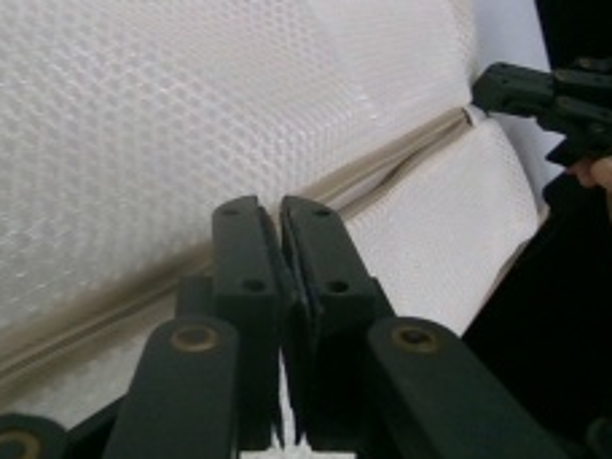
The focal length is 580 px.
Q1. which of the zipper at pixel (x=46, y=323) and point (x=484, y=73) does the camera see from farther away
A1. I think point (x=484, y=73).

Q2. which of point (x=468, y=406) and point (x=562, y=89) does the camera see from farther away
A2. I think point (x=562, y=89).

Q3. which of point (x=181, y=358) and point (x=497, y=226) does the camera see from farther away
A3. I think point (x=497, y=226).

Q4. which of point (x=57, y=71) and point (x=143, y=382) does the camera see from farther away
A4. I think point (x=57, y=71).

